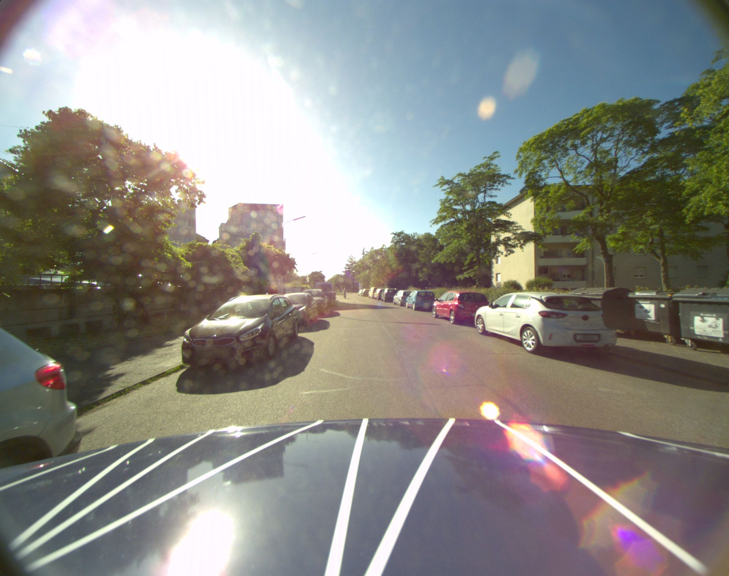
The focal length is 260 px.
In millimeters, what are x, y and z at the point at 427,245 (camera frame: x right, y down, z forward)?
(12269, -8884, 50593)

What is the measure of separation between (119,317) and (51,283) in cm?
227

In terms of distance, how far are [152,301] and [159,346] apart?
6607 millimetres

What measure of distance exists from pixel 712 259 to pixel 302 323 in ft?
154

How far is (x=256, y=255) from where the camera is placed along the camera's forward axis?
22061mm

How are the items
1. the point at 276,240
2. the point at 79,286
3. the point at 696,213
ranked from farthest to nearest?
the point at 276,240, the point at 696,213, the point at 79,286

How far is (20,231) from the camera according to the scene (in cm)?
622

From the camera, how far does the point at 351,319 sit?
14.0 meters

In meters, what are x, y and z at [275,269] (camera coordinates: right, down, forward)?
(-7.56, -1.81, 21.40)

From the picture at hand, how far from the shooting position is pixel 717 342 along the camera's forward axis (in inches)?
213

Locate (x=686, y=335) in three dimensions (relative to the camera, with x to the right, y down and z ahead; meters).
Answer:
(7.41, 1.03, 5.92)

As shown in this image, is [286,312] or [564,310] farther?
[286,312]

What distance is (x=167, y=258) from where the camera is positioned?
426 inches

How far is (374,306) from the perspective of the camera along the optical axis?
23913 millimetres

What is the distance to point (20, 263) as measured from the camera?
7184 mm

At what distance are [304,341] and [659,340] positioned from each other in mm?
9847

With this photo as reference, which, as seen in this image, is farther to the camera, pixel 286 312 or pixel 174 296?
pixel 174 296

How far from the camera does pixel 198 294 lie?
15169mm

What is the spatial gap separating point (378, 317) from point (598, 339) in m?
10.2

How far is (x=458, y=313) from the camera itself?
10.7 m

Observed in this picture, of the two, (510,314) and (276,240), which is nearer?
(510,314)

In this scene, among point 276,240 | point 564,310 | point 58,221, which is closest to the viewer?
point 564,310

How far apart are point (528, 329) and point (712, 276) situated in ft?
142
